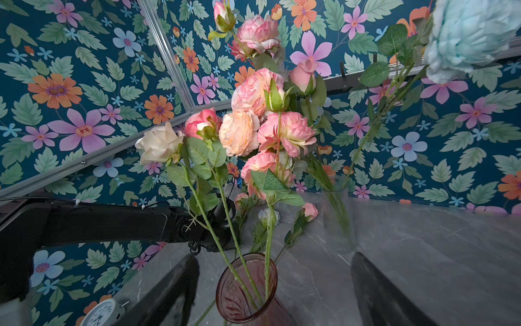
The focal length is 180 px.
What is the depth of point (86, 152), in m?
0.587
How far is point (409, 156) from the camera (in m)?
0.549
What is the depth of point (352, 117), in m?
0.575
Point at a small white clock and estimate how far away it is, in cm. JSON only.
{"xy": [107, 311], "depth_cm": 50.4}
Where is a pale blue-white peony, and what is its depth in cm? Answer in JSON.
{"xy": [475, 27], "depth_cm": 14.5}
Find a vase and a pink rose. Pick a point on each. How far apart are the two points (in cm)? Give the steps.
Vase: pixel (339, 223), depth ≈ 47.6 cm
Pink rose: pixel (239, 127), depth ≈ 26.5 cm
Gap in the image plane ≈ 30.2 cm
Depth gap = 47.6 − 26.5 = 21.1 cm
Total distance = √(gap in the image plane² + depth gap²) = √(30.2² + 21.1²) = 36.8 cm
